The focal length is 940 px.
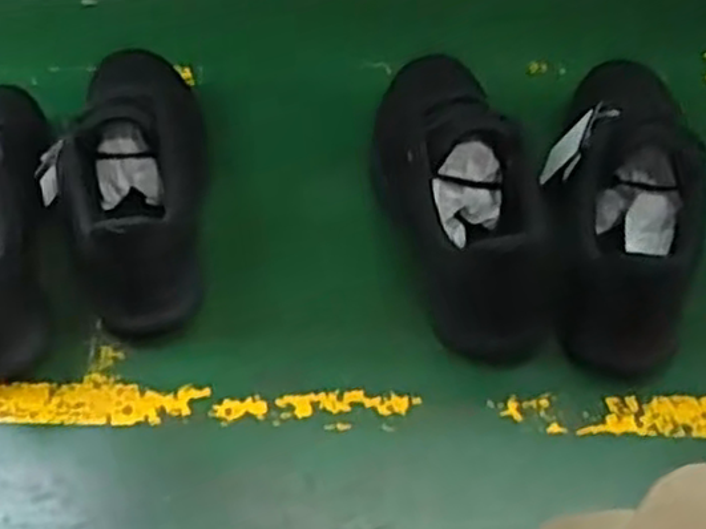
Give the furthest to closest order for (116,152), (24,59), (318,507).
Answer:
(24,59), (116,152), (318,507)

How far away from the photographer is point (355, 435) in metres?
0.774

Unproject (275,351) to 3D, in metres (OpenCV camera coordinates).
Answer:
(-0.070, 0.079, 0.854)

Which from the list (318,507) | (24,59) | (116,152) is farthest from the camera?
(24,59)

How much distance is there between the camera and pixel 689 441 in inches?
30.04

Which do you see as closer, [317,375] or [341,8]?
[317,375]

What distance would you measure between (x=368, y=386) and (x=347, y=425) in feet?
0.150

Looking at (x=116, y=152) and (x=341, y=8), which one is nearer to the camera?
(x=116, y=152)

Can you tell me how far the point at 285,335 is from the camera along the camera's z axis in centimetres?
86.1

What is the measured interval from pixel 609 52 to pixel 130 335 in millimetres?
567

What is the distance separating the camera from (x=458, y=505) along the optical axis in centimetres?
75.0

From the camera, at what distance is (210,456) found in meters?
0.760

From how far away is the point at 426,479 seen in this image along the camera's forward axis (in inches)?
29.92

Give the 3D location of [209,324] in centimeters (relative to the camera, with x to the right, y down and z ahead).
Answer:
(-13.4, 5.7, 87.8)

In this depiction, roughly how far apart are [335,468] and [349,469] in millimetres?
11

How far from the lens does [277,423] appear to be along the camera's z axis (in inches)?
30.62

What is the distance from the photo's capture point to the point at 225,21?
45.15 inches

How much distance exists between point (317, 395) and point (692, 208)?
34.6cm

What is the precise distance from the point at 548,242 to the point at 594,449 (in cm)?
17.3

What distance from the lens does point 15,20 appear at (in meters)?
1.115

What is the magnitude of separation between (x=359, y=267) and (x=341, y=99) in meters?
0.257

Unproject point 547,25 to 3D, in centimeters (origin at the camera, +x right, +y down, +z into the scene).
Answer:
(21.4, -26.4, 104.9)

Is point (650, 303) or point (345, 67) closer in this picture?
point (650, 303)
